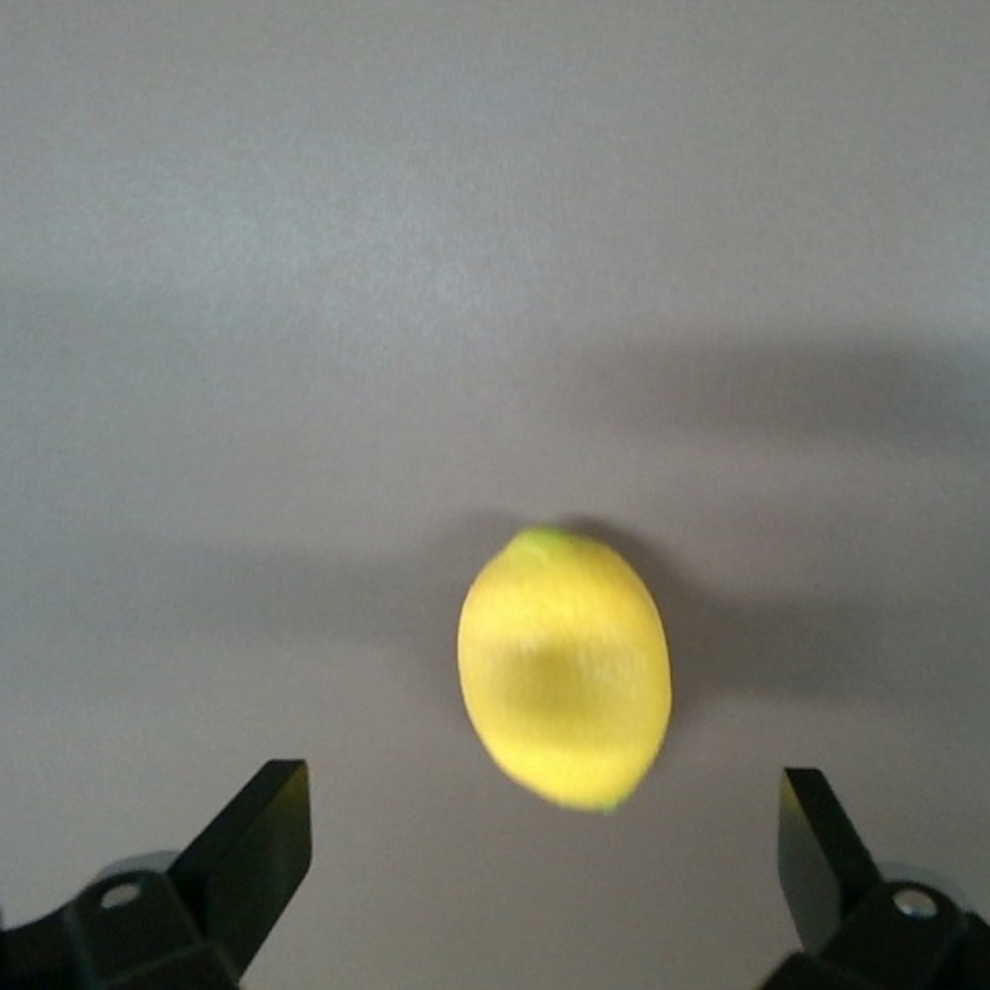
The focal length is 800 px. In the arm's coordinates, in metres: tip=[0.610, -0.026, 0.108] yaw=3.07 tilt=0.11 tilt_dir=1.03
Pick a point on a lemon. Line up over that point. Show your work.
Lemon: pixel (559, 630)
Spot straight below the gripper: (570, 684)
Gap right in the image ≈ -0.003 m
Gap up in the image ≈ 0.016 m
Image right, in the arm's axes = (cos(yaw), sin(yaw)) = (cos(3.07), sin(3.07)) = (-0.997, 0.072)
Image up, in the arm's axes = (-sin(yaw), cos(yaw)) = (-0.072, -0.997)
Move = gap right × image right + gap up × image up = -0.003 × (-0.997, 0.072) + 0.016 × (-0.072, -0.997) = (0.002, -0.016) m
Target = tip + move = (0.610, -0.026) + (0.002, -0.016) = (0.612, -0.042) m
Length of the move = √(0.002² + (-0.016)²) = 0.016 m
Already lined up (within 0.02 m)? 0.016 < 0.02, so yes
